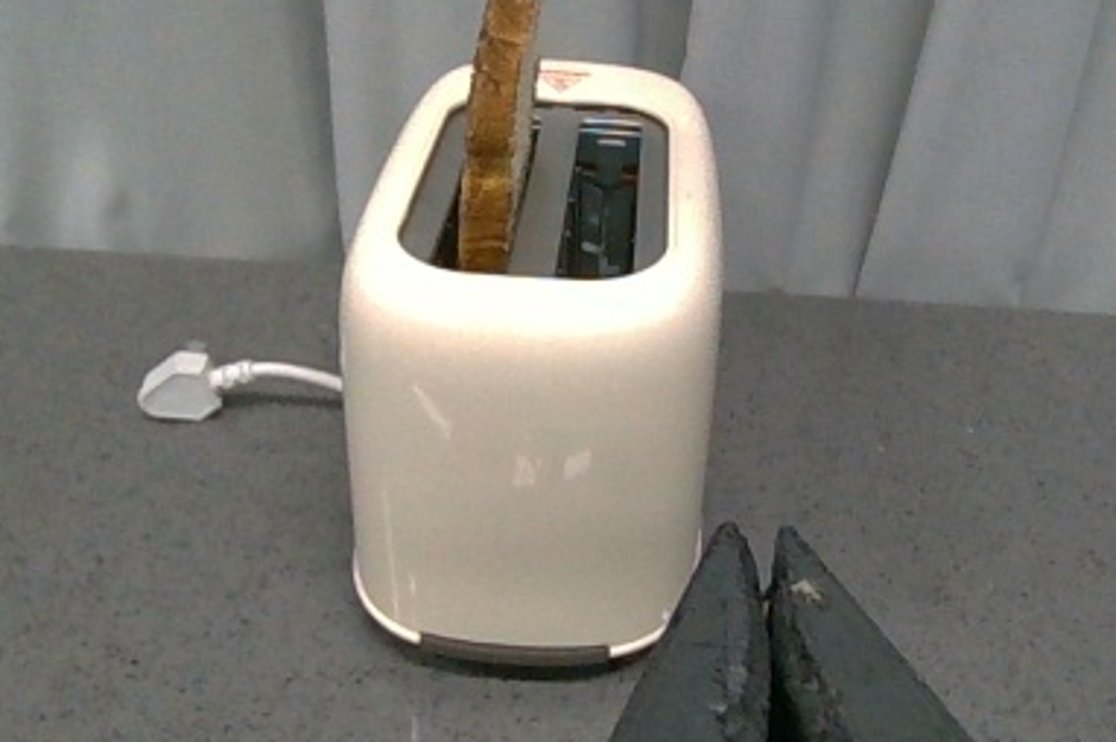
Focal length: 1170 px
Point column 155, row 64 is 11.6 centimeters above the work surface.
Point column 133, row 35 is 13.2 centimeters above the work surface.
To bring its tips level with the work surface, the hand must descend 27.9 centimeters.
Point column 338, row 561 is 0.0 centimeters above the work surface.
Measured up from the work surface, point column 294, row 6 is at 14.9 centimeters.
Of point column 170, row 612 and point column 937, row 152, point column 170, row 612 is lower.
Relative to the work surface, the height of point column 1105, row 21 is 17.1 centimeters.
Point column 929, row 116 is 11.9 centimeters above the work surface.
